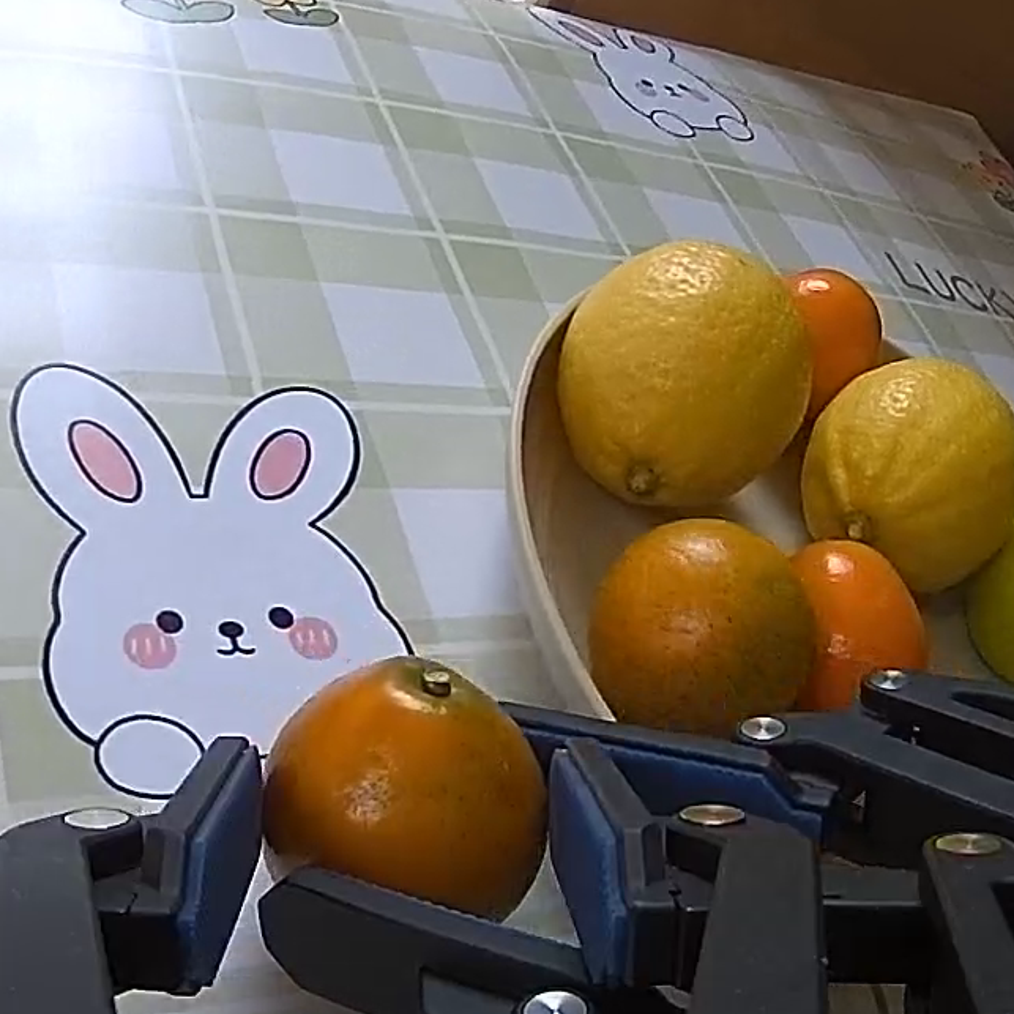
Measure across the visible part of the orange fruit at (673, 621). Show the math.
Physical span ≈ 4.2 cm
Opposite edges: (590, 611), (812, 638)
Apparent span = sqrt((812 - 590)^2 + (638 - 611)^2) = 224 px
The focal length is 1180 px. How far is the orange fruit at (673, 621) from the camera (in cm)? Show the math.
Depth = focal length * physical span / apparent span = 1180 * 4.2 / 224 = 22.1 cm
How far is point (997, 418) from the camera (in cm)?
25.2
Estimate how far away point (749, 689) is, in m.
0.202
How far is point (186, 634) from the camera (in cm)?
20.6
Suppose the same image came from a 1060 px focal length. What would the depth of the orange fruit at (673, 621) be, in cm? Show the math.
Depth = focal length * physical span / apparent span = 1060 * 4.2 / 224 = 19.9 cm
